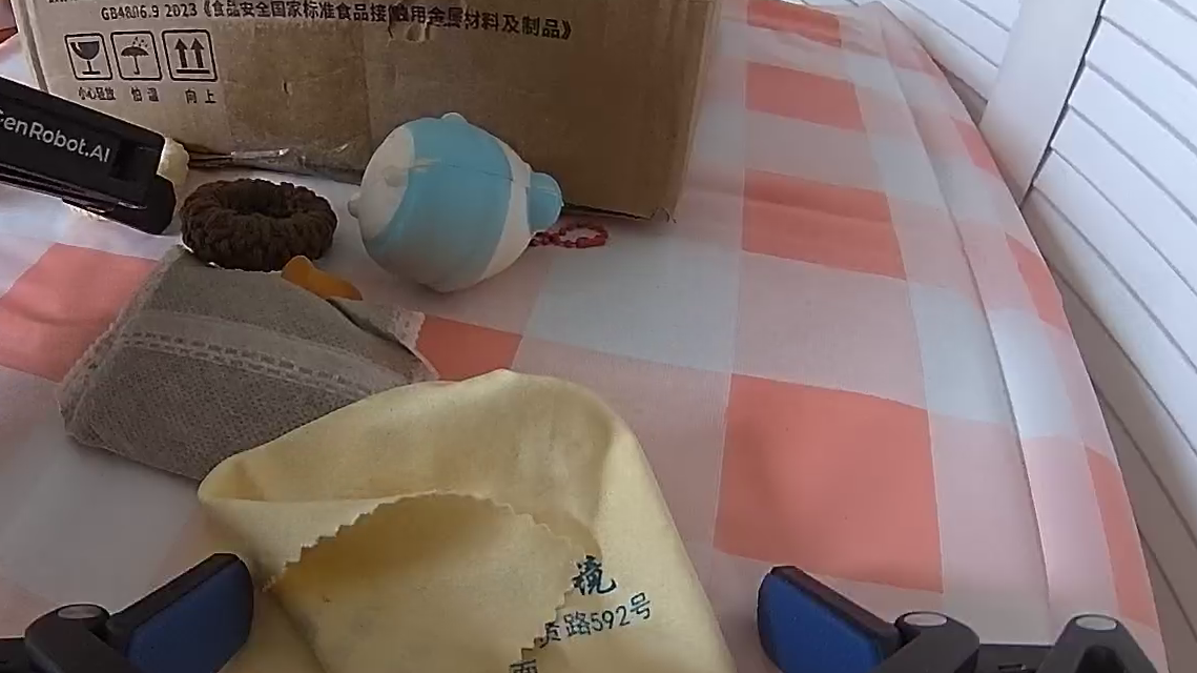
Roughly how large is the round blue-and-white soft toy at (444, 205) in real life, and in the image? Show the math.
Physical size ~ 4.6 cm
Opposite edges: (373, 154), (517, 258)
Size in the image = sqrt((517 - 373)**2 + (258 - 154)**2) = 178 px
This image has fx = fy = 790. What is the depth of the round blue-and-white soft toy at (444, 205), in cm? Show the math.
Distance = focal length * physical size / size in the image = 790 * 4.6 / 178 = 20.4 cm
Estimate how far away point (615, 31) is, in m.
0.190
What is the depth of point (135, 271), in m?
0.217
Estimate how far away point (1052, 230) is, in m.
0.313
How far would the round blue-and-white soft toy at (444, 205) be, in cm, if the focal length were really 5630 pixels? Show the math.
Distance = focal length * physical size / size in the image = 5630 * 4.6 / 178 = 145.5 cm
